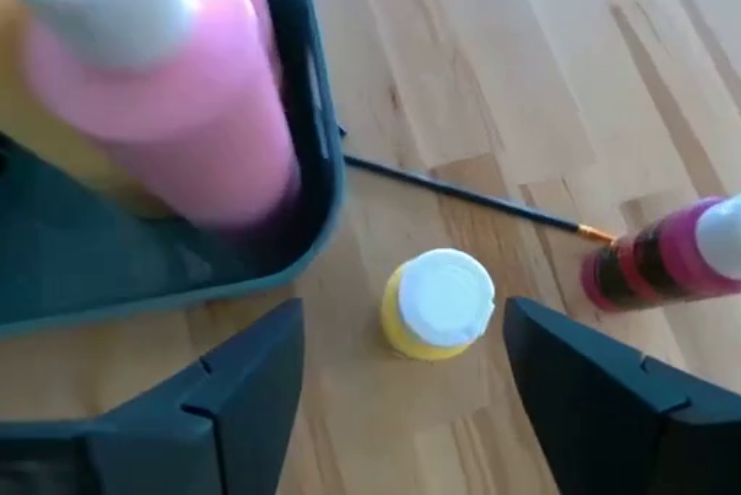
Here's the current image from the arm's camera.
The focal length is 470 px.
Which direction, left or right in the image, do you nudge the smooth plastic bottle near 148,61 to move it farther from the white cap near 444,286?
left

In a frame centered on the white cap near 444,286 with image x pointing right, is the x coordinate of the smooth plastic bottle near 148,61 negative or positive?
negative

